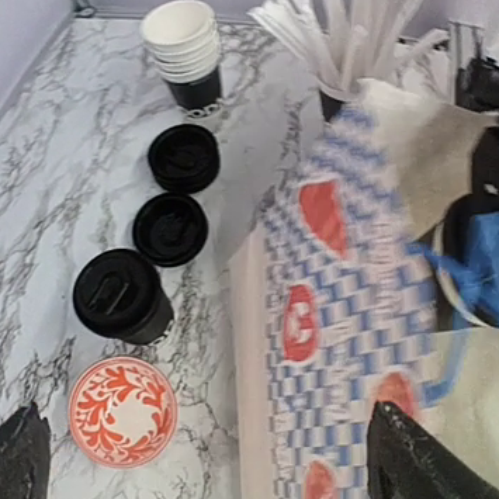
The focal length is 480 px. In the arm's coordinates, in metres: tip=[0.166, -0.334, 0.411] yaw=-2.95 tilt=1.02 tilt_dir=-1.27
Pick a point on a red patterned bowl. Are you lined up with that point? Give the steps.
Red patterned bowl: at (124, 408)
Where the gripper would land if lowered straight down: (274, 452)
Error right in the image ≈ -0.164 m
Error up in the image ≈ 0.054 m
Image right, in the arm's axes = (cos(yaw), sin(yaw)) = (cos(-2.95), sin(-2.95)) = (-0.982, -0.190)
Image up, in the arm's axes = (-sin(yaw), cos(yaw)) = (0.190, -0.982)
Move = error right · image right + error up · image up = -0.164 · (-0.982, -0.190) + 0.054 · (0.190, -0.982) = (0.171, -0.022) m
Target = tip + move = (0.166, -0.334) + (0.171, -0.022) = (0.337, -0.356) m
Distance to move = √(0.171² + (-0.022)²) = 0.172 m
Lined up (within 0.02 m)? 0.172 ≥ 0.02, so no
